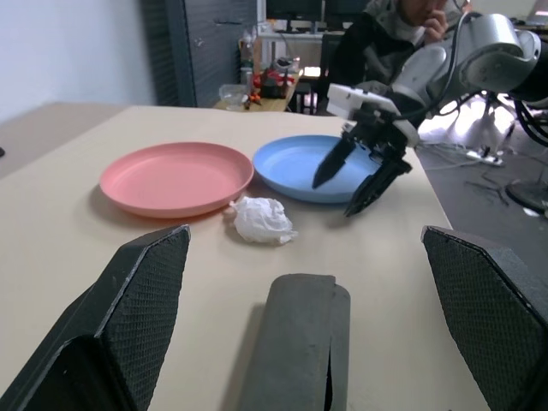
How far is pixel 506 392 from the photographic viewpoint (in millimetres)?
65

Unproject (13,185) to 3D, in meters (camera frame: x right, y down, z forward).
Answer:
(-0.344, -0.030, 0.438)

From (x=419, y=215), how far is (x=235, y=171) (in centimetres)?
23.7

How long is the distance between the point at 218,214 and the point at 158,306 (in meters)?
0.310

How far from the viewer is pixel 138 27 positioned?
1056 millimetres

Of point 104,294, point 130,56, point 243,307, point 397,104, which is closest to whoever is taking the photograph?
point 104,294

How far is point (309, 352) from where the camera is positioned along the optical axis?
0.198m

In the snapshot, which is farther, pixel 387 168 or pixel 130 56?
pixel 130 56

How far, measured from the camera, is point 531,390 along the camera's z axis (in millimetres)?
61

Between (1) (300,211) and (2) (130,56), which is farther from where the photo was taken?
(2) (130,56)

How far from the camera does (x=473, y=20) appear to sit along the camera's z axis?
0.332 m

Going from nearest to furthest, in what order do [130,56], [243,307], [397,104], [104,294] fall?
[104,294] → [243,307] → [397,104] → [130,56]

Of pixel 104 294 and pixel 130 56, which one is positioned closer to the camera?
pixel 104 294

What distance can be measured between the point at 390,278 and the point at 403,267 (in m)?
0.023

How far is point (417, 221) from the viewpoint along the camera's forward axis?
1.245ft

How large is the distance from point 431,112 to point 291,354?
0.278 metres

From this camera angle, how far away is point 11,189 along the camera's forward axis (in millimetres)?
429

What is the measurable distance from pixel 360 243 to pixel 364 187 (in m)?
0.062

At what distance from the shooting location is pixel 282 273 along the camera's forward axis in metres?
0.307

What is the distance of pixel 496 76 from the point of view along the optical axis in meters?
0.332

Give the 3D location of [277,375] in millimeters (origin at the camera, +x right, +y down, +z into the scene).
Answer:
(2, 93, 187)

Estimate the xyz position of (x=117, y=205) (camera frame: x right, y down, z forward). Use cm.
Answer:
(-16.9, -0.2, 36.1)

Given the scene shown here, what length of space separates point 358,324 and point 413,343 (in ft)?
0.134
